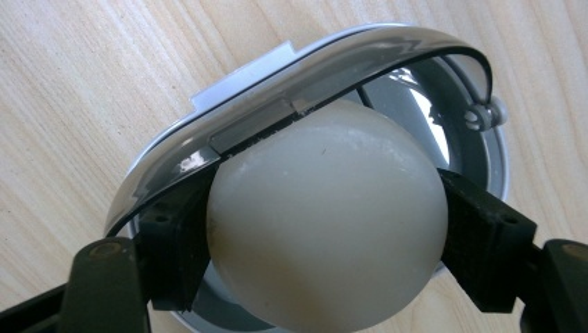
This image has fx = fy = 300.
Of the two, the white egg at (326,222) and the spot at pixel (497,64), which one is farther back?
spot at pixel (497,64)
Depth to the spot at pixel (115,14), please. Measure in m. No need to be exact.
0.12
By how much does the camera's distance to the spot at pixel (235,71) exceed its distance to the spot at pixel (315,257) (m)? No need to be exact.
0.05
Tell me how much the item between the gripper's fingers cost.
I can't tell its price from the photo.
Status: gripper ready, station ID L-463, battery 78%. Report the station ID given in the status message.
L-463
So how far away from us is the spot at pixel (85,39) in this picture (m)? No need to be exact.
0.12
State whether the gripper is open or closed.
The gripper's fingers are apart, on either side of a large rounded object that they appear to be holding.
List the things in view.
There is a smooth, rounded whitish object between two black gripper fingers, a grey container with a curved handle or rim, and a light wood-grain surface.
